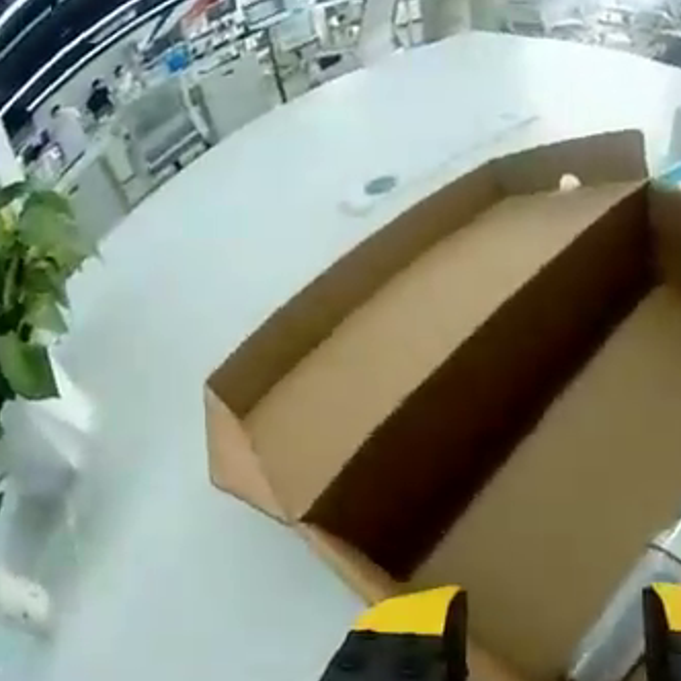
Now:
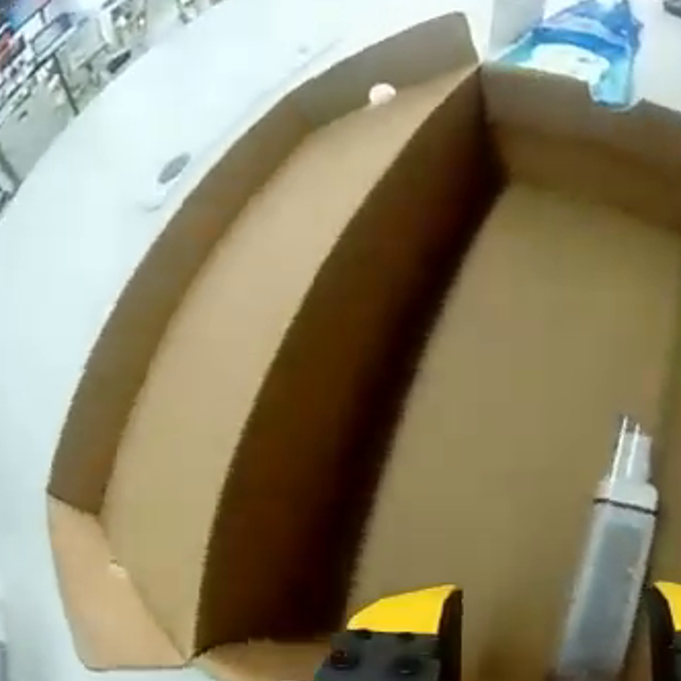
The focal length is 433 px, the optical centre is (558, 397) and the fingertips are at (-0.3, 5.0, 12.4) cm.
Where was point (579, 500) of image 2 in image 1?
[639, 547]
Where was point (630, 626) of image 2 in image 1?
[641, 654]
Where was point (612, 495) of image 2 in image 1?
[666, 546]
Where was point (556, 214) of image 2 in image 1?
out of view
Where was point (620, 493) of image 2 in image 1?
[673, 547]
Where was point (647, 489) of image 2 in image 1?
out of view
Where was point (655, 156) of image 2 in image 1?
out of view
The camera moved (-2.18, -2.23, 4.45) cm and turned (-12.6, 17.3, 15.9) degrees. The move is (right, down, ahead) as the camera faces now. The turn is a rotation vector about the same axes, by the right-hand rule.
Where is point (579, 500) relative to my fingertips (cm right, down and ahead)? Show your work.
Match in image 1: (639, 547)
Lens distortion: too large to triangulate
Estimated depth ≈ 20.2 cm
Right of the camera = (x − centre x) × depth ÷ focal length = (579 − 558) × 20.2 ÷ 433 = 1.0 cm
Down from the camera = (y − centre y) × depth ÷ focal length = (500 − 397) × 20.2 ÷ 433 = 4.8 cm
From the fingertips = (right, down, depth) − fingertips = (1.0, 4.8, 20.2) − (-0.3, 5.0, 12.4) = (1.3, -0.2, 7.8) cm
If I closed now, would that point be between the fingertips? no
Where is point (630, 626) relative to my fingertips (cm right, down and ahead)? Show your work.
Match in image 1: (641, 654)
Lens distortion: large, but it has little effect on this depth
With the camera's turn undone = (641, 654) rotated by (12.6, -17.3, -15.9) degrees = (556, 523)
Disparity in y = 523 − 626 = -103 px
Pixels from centre = 523 − 397 = 126 px
Depth = (focal length × move down − pixels from centre × move ahead) ÷ disparity = (433 × (-2.23) − 126 × 4.45) ÷ (-103) = (-965.59 − 560.7) ÷ (-103) = -1526.29 ÷ (-103) = 14.8 cm
Right of the camera ≈ 2.8 cm
Down from the camera ≈ 8.7 cm
From the fingertips = (right, down, depth) − fingertips = (2.8, 8.7, 14.8) − (-0.3, 5.0, 12.4) = (3.1, 3.7, 2.4) cm
If I closed now, would that point be between the fingertips? no
